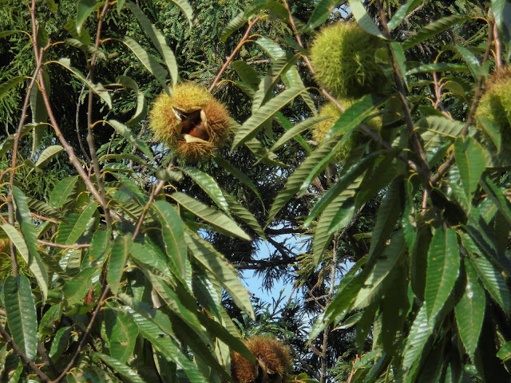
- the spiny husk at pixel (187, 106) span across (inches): 3
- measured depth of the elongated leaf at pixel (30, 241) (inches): 38
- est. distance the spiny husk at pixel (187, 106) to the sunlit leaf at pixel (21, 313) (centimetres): 28
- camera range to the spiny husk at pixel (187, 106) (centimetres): 107
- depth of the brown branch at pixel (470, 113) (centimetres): 91
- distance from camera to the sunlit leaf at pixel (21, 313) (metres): 1.00
